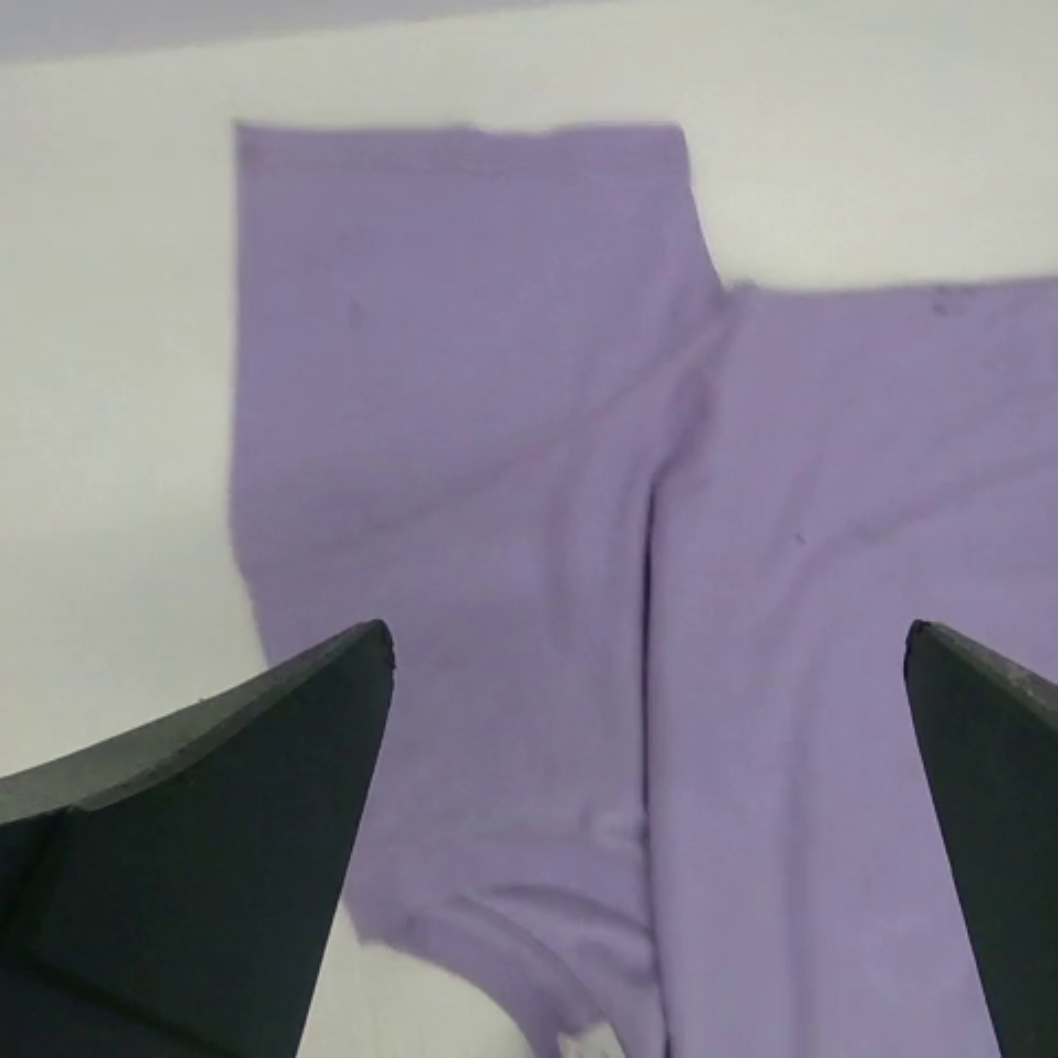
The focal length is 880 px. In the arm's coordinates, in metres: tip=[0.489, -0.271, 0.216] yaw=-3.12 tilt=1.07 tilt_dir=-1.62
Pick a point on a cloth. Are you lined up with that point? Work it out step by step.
Cloth: pixel (646, 508)
Spot straight below the gripper: (578, 678)
Gap right in the picture ≈ 0.026 m
Gap up in the picture ≈ 0.068 m
Picture right, in the arm's axes = (cos(yaw), sin(yaw)) = (cos(-3.12), sin(-3.12)) = (-1.000, -0.022)
Picture up, in the arm's axes = (-sin(yaw), cos(yaw)) = (0.022, -1.000)
Move = gap right × picture right + gap up × picture up = 0.026 × (-1.000, -0.022) + 0.068 × (0.022, -1.000) = (-0.025, -0.069) m
Target = tip + move = (0.489, -0.271) + (-0.025, -0.069) = (0.464, -0.340) m
Length of the move = √((-0.025)² + (-0.069)²) = 0.073 m
Lined up (within 0.02 m)? 0.073 ≥ 0.02, so no
